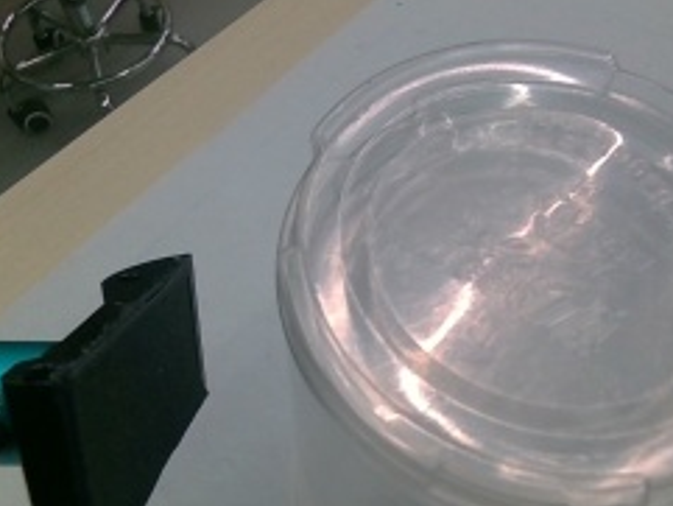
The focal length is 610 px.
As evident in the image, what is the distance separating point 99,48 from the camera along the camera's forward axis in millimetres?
1216

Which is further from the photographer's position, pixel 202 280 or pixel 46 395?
pixel 202 280

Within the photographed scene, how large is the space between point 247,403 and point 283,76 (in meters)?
0.19

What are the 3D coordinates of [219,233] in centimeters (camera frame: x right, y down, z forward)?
(-5.3, -0.9, 28.2)

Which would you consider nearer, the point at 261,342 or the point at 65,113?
the point at 261,342

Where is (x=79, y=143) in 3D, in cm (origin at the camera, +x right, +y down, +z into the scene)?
(-14.0, -5.9, 34.7)

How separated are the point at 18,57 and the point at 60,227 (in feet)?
3.85

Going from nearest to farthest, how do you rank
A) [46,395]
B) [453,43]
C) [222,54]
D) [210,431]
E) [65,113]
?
[46,395] < [210,431] < [453,43] < [222,54] < [65,113]

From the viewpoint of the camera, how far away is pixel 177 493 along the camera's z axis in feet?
0.72

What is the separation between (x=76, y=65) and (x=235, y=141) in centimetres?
111.5

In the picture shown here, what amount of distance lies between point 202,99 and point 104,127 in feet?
0.18

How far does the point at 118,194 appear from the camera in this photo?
0.33m

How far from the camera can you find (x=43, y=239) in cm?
31.1

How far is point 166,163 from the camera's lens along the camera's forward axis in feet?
1.11

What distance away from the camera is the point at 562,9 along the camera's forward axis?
36.9 centimetres

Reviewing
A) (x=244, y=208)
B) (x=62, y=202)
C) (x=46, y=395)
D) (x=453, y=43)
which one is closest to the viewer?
(x=46, y=395)

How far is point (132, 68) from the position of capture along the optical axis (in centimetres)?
123.8

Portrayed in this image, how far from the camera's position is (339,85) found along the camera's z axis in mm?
335

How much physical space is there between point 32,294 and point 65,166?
96 mm

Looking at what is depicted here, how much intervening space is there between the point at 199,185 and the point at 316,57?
0.11 metres

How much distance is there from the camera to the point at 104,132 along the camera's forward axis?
35.1 centimetres

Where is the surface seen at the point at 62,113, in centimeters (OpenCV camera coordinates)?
(-54.1, -27.6, 126.2)

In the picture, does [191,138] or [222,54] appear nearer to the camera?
[191,138]
